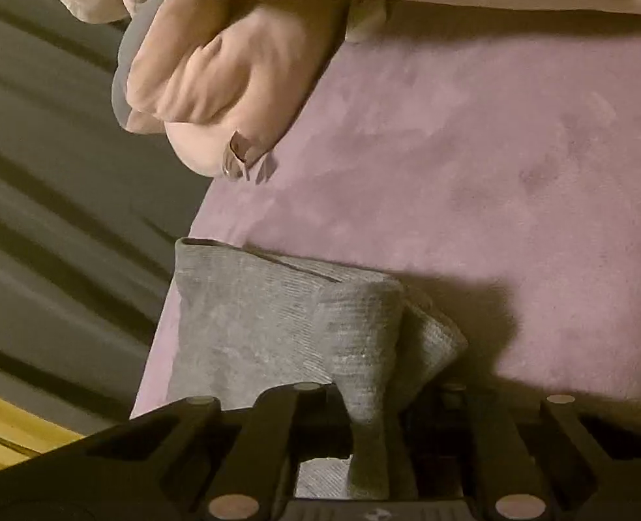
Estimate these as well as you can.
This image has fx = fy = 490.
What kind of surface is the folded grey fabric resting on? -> It is resting on a soft-looking pink surface.
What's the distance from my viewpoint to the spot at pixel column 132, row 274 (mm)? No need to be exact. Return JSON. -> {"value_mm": 1181}
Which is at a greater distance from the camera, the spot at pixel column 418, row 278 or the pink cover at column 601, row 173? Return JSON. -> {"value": "spot at pixel column 418, row 278"}
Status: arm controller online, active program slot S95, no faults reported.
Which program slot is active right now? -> The active program slot is S95.
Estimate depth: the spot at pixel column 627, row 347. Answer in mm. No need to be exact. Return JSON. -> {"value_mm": 102}
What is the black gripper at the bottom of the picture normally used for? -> Grasping and holding objects
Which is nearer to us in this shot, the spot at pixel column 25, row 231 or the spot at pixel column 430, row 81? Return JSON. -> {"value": "spot at pixel column 430, row 81"}
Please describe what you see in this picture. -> A black gripper is at a folded grey cloth on a pink surface, with a bundle of peach-coloured fabric near the top and dark grey draped fabric on the left.
